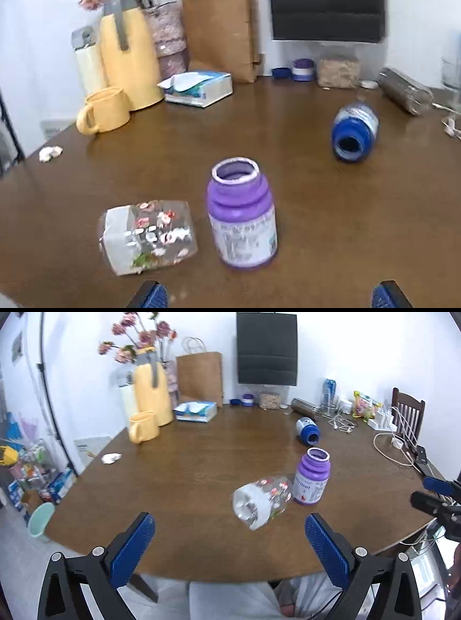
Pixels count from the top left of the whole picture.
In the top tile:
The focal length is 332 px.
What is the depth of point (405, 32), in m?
0.702
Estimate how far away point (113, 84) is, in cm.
69.4
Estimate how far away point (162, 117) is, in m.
0.683
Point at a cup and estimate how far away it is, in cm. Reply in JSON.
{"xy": [149, 236], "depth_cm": 30.2}
